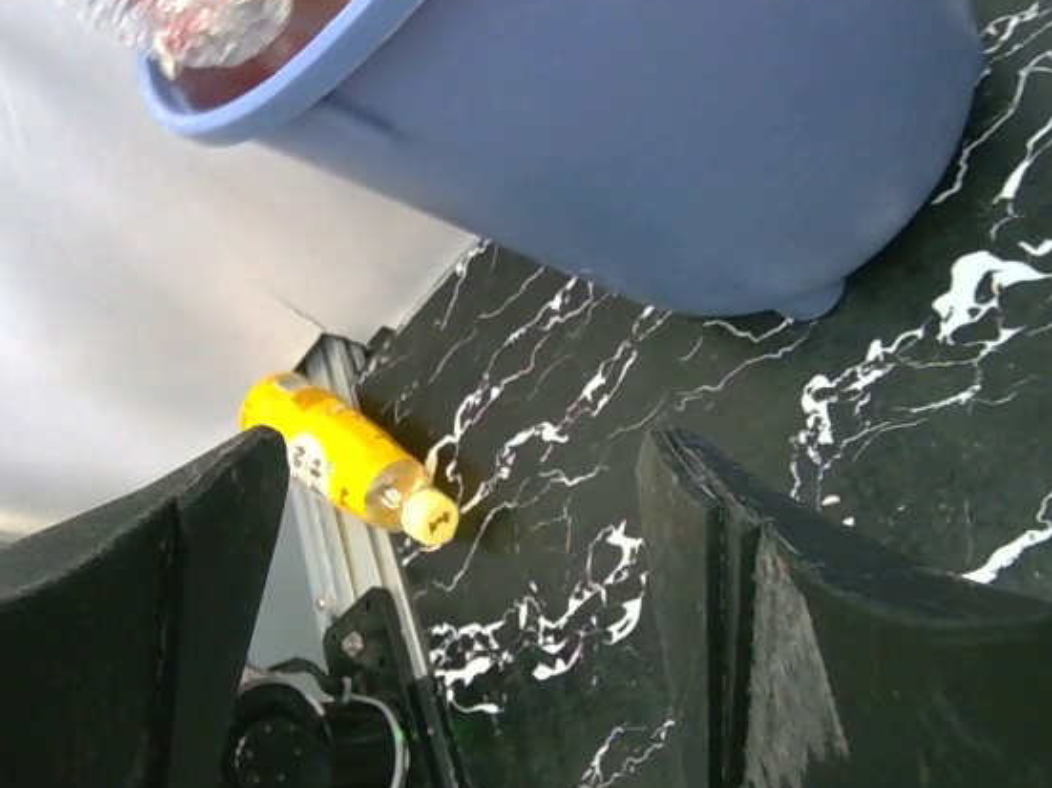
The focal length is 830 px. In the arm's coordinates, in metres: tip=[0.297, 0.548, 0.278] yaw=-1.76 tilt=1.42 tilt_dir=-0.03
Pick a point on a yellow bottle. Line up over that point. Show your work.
Yellow bottle: pixel (354, 468)
Spot straight below the gripper: (960, 604)
Error right in the image ≈ -0.312 m
Error up in the image ≈ 0.117 m
Image right, in the arm's axes = (cos(yaw), sin(yaw)) = (cos(-1.76), sin(-1.76)) = (-0.188, -0.982)
Image up, in the arm's axes = (-sin(yaw), cos(yaw)) = (0.982, -0.188)
Move = error right × image right + error up × image up = -0.312 × (-0.188, -0.982) + 0.117 × (0.982, -0.188) = (0.174, 0.284) m
Goal = tip + move = (0.297, 0.548) + (0.174, 0.284) = (0.471, 0.832) m
Distance to move = √(0.174² + 0.284²) = 0.333 m
Lined up to begin with (within 0.02 m)? 0.333 ≥ 0.02, so no
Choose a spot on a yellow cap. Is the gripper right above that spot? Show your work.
Yellow cap: pixel (428, 516)
Spot straight below the gripper: (960, 604)
Error right in the image ≈ -0.272 m
Error up in the image ≈ 0.084 m
Image right, in the arm's axes = (cos(yaw), sin(yaw)) = (cos(-1.76), sin(-1.76)) = (-0.188, -0.982)
Image up, in the arm's axes = (-sin(yaw), cos(yaw)) = (0.982, -0.188)
Move = error right × image right + error up × image up = -0.272 × (-0.188, -0.982) + 0.084 × (0.982, -0.188) = (0.134, 0.251) m
Goal = tip + move = (0.297, 0.548) + (0.134, 0.251) = (0.431, 0.799) m
Distance to move = √(0.134² + 0.251²) = 0.285 m
Lined up (within 0.02 m)? 0.285 ≥ 0.02, so no
